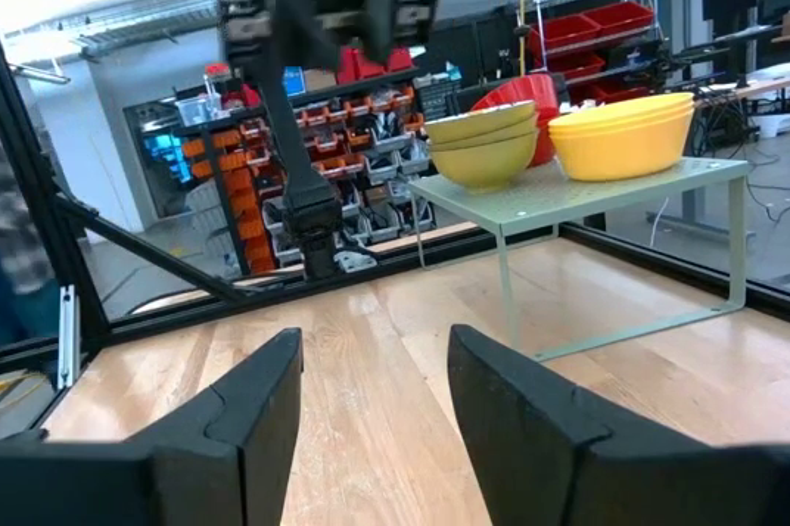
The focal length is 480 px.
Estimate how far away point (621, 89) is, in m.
3.594
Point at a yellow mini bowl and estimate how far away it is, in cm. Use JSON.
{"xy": [628, 152], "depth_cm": 40.1}
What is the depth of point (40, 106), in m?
4.662
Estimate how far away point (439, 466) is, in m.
0.339
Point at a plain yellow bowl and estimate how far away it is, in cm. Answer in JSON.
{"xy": [481, 167], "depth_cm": 48.6}
